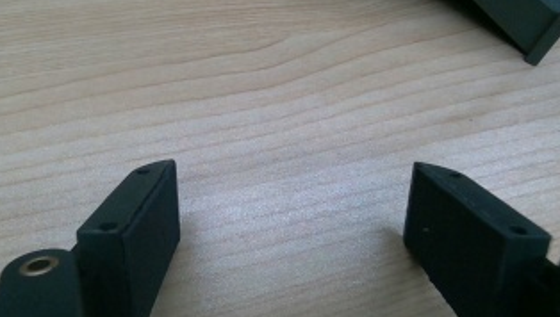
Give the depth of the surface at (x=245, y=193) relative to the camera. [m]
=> 0.114 meters
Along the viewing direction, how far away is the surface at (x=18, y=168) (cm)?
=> 11.3 centimeters
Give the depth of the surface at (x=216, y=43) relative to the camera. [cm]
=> 14.4 centimeters
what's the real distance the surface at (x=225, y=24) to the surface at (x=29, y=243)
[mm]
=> 102 millimeters
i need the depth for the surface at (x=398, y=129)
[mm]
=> 129 millimeters
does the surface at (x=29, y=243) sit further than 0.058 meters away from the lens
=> Yes
